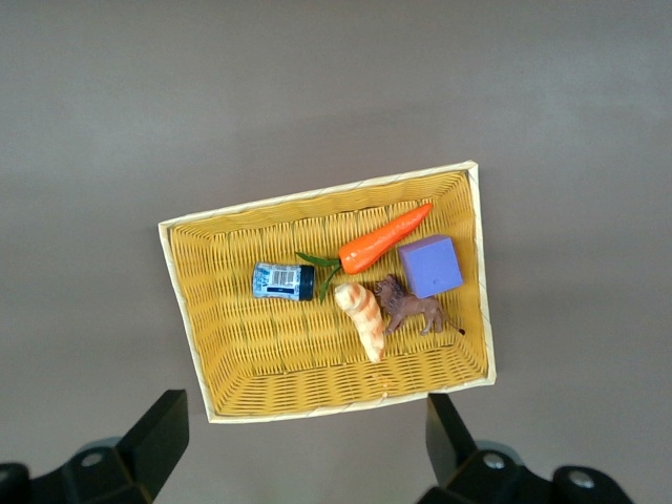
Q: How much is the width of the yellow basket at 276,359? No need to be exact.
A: 382 mm.
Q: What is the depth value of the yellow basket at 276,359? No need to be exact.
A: 586 mm.
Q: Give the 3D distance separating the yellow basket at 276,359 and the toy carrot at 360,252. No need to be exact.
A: 204 mm.
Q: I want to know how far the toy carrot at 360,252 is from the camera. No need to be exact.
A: 524 mm.
